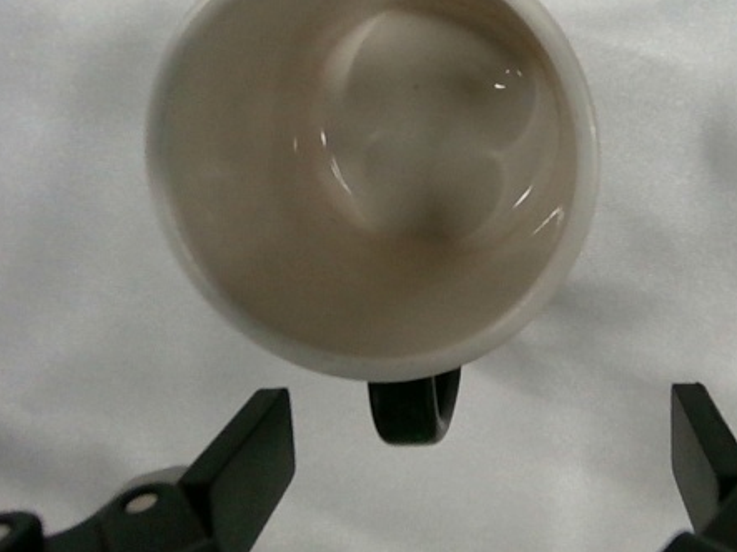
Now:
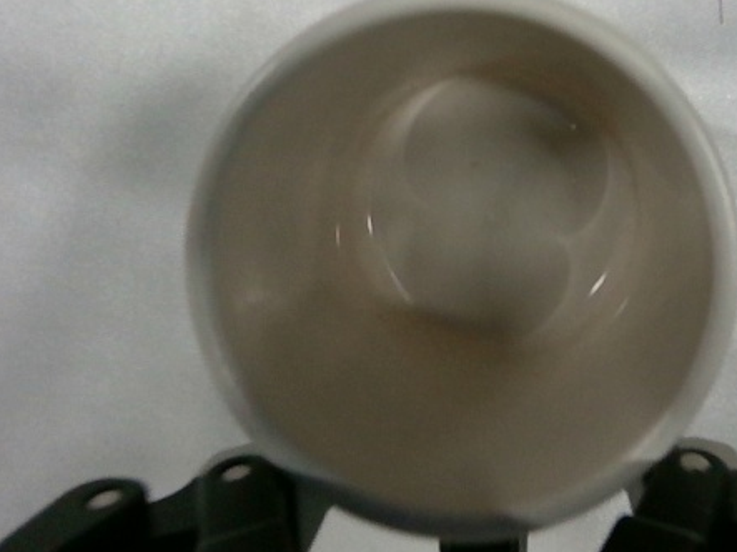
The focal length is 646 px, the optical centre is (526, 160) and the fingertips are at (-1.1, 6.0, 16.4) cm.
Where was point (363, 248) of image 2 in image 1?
[318, 160]
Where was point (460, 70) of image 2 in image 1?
[397, 1]
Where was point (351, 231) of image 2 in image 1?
[307, 145]
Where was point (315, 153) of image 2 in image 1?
[263, 76]
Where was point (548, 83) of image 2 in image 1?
[473, 13]
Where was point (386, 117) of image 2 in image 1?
[334, 44]
